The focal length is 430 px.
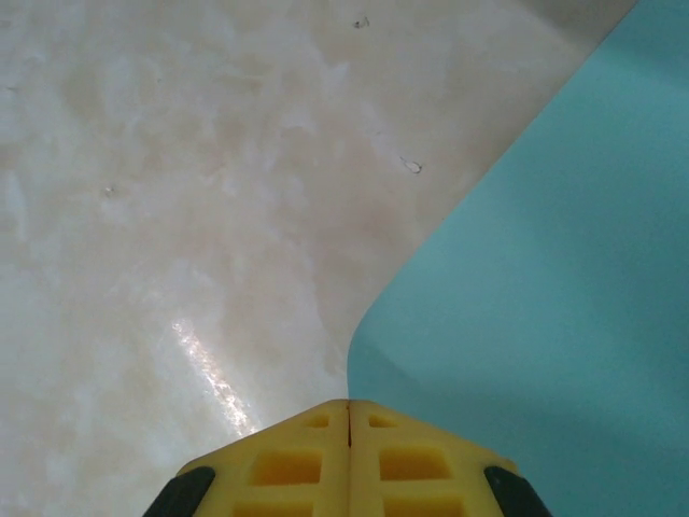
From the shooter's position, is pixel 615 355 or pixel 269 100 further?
pixel 269 100

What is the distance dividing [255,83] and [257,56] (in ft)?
0.036

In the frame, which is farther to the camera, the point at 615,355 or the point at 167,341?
the point at 167,341

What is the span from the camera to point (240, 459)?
6.7cm

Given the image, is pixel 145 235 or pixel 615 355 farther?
pixel 145 235

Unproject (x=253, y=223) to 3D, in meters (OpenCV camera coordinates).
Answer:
(-0.030, -0.013, 0.139)

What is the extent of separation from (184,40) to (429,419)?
0.159 metres

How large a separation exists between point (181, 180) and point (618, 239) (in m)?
0.139

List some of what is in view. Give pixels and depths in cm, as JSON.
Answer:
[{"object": "sheet", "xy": [538, 323], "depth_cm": 11.8}]

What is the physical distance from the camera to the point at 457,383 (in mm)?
118

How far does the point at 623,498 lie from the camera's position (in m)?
0.106

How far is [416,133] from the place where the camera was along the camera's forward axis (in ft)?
0.447

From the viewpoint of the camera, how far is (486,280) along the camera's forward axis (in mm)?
123

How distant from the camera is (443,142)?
13.4 cm

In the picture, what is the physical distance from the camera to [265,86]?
0.149 meters

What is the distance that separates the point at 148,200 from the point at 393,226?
0.086 metres

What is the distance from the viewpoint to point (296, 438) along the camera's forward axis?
2.87 inches

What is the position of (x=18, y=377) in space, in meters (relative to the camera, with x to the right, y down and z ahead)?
(-0.110, 0.039, 0.141)
